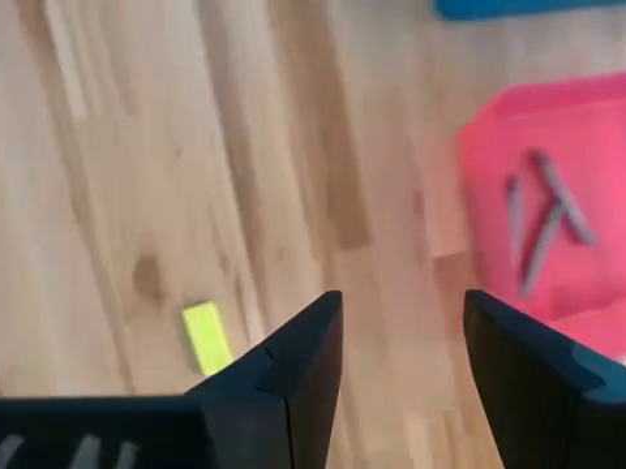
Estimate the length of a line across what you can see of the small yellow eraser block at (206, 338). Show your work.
Real size ≈ 2.1 cm
Edge pixels: (192, 343), (223, 334)
Size in pixels = √((223 - 192)² + (343 - 334)²) = 32 px
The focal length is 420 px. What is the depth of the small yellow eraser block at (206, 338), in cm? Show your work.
Depth = focal length × real size / size in pixels = 420 × 2.1 / 32 = 27.6 cm
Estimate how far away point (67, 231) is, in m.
0.261
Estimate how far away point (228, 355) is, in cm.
28.5
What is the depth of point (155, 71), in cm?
27.0
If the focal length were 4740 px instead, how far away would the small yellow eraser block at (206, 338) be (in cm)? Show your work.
Depth = focal length × real size / size in pixels = 4740 × 2.1 / 32 = 311.1 cm
